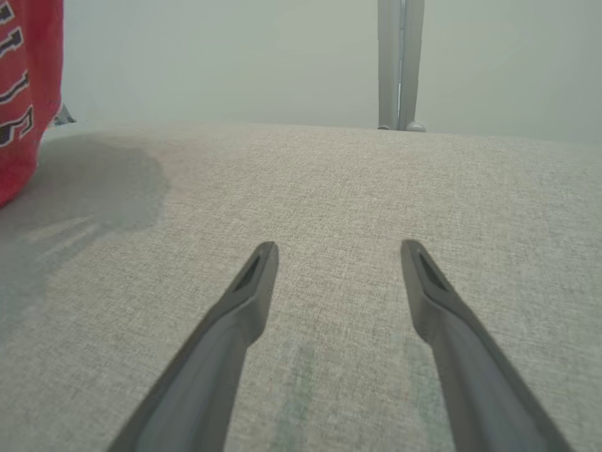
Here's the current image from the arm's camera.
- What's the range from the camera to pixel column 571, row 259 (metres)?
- approx. 0.149 m
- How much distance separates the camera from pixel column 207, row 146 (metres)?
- approx. 0.323 m
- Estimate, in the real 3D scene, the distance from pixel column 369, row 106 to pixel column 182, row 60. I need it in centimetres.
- approx. 43.1 cm
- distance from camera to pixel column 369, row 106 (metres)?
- approx. 0.596 m
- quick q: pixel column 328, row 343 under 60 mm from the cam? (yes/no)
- no
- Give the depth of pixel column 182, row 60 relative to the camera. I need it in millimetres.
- approx. 698 mm
